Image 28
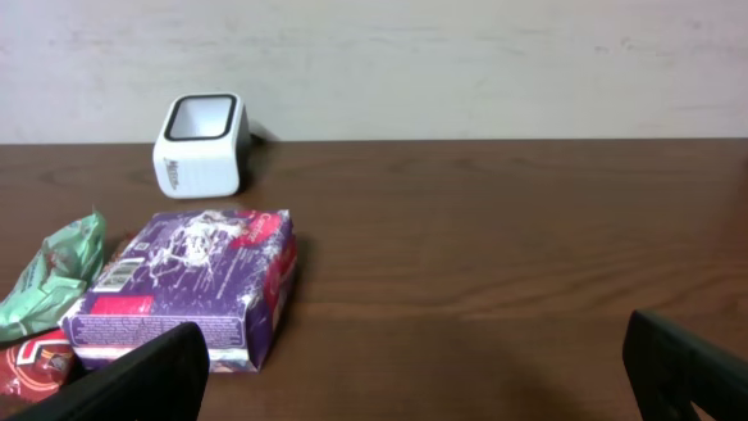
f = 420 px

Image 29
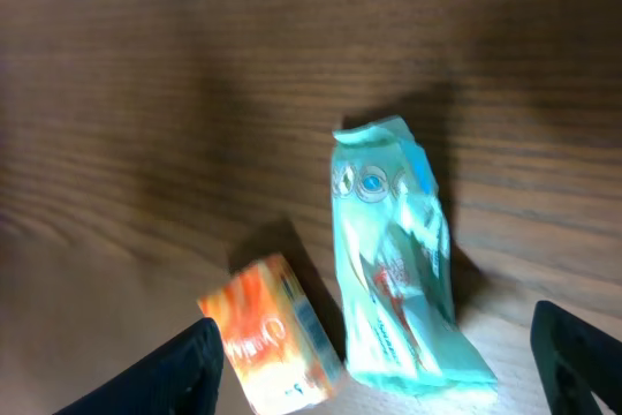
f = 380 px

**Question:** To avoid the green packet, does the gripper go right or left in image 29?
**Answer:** left

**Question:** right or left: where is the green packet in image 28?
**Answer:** left

